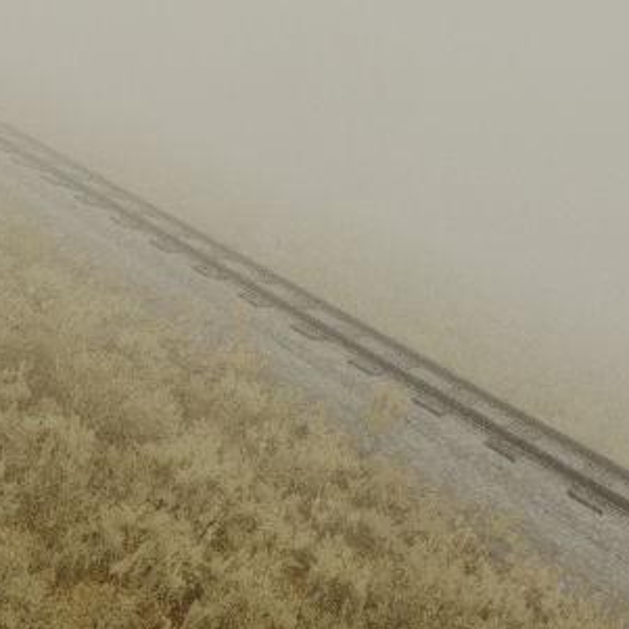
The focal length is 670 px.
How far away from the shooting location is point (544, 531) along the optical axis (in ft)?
25.0

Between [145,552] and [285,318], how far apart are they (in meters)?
6.61

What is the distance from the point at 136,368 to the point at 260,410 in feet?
4.84

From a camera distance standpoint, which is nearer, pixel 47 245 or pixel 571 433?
pixel 47 245

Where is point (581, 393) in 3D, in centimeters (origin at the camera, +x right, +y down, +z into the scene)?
(661, 191, 1761)

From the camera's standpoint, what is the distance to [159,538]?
4335 mm

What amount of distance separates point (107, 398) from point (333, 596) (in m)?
2.60

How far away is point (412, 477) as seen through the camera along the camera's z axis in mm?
7745

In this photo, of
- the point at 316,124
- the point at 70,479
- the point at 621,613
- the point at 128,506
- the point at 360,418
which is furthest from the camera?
the point at 316,124

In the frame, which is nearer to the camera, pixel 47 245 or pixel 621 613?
pixel 621 613

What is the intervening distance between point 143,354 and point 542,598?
15.2ft

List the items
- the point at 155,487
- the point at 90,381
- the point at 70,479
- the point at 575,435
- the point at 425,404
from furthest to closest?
the point at 575,435
the point at 425,404
the point at 90,381
the point at 155,487
the point at 70,479

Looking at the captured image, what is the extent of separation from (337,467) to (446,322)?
1208 centimetres

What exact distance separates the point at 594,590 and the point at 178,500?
4243 mm

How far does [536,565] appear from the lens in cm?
713

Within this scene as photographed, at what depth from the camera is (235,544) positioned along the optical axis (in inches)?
203

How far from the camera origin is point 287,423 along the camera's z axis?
24.6 ft

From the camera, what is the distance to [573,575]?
7.08m

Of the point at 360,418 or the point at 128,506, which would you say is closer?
the point at 128,506

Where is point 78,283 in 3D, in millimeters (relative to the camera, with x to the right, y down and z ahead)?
(-3353, -458, 9166)
